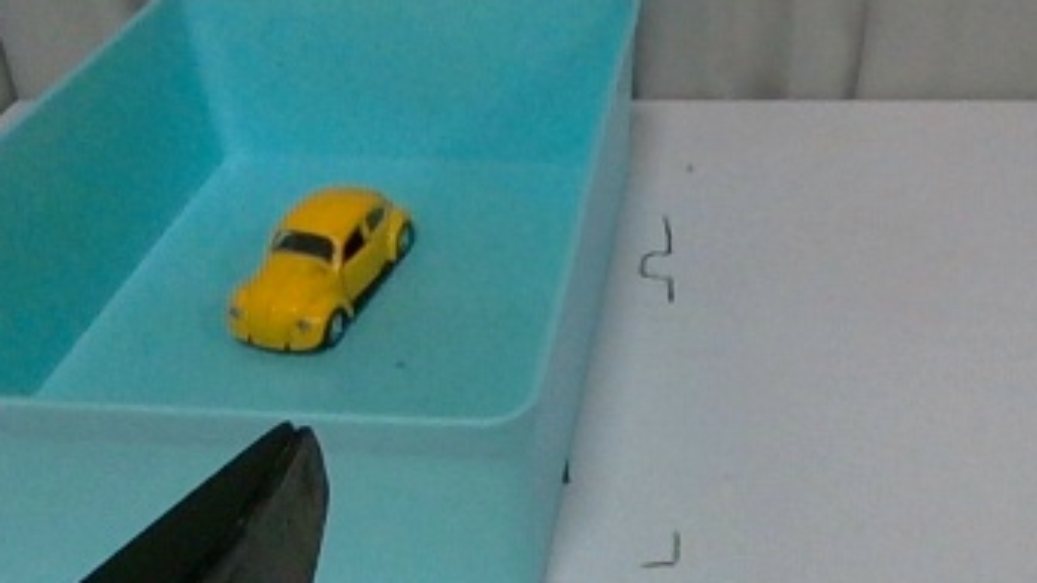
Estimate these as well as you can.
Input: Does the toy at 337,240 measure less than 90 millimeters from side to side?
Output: yep
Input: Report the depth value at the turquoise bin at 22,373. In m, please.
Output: 0.471 meters
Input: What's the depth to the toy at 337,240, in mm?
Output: 502 millimeters
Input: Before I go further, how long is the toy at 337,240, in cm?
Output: 8.1 centimeters
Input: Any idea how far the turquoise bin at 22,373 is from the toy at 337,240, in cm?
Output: 13.0 centimeters
